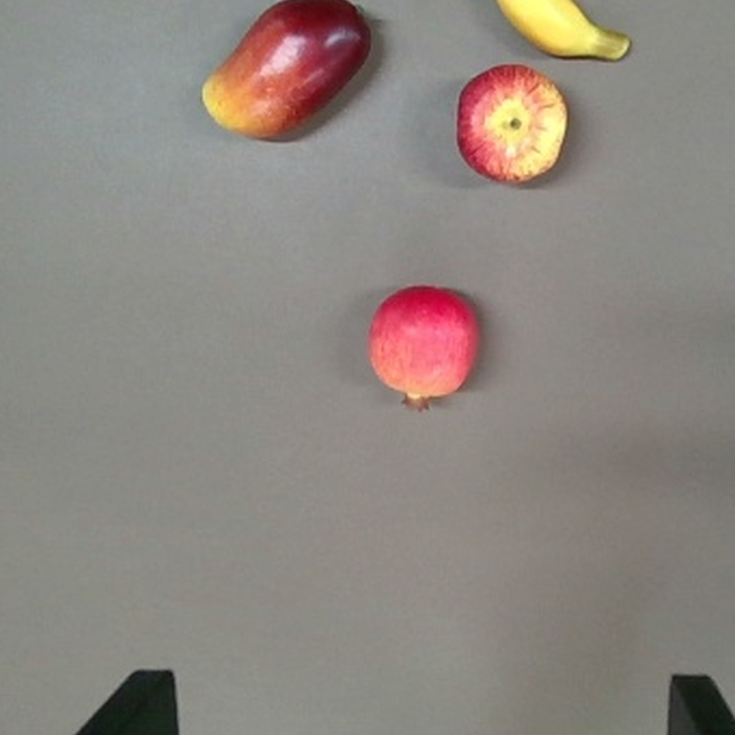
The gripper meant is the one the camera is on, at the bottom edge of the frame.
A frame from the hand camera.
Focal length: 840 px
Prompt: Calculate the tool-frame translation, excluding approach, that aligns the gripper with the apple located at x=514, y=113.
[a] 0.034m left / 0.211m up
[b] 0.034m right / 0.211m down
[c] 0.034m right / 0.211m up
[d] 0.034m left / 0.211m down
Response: c

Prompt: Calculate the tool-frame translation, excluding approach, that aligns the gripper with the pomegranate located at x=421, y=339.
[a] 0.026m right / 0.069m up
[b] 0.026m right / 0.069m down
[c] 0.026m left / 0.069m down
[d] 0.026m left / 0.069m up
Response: d

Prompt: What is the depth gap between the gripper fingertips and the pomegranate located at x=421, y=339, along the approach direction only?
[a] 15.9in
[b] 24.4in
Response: a

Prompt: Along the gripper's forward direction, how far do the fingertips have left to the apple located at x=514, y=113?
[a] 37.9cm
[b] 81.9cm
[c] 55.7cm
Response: a

